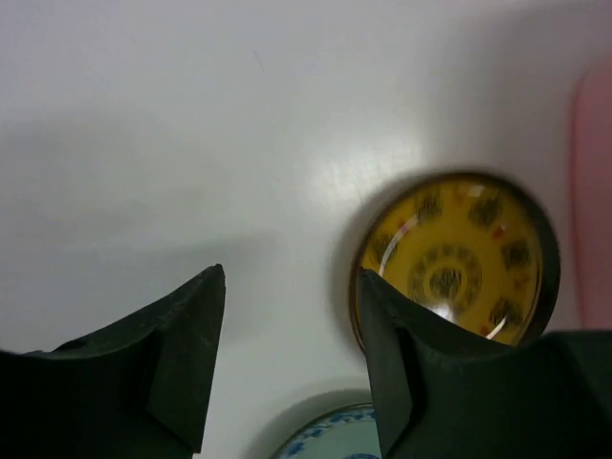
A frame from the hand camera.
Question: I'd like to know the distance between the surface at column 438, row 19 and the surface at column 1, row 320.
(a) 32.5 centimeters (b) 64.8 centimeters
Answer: (a) 32.5 centimeters

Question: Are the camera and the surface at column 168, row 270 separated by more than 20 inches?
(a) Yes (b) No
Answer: (b) No

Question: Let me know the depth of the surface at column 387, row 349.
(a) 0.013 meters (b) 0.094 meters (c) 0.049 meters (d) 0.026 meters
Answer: (b) 0.094 meters

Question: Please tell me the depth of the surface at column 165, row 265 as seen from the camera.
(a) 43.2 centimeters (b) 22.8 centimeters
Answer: (b) 22.8 centimeters

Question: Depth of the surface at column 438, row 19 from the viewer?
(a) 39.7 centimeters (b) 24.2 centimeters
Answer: (b) 24.2 centimeters

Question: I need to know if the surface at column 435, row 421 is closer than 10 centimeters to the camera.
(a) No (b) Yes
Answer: (b) Yes

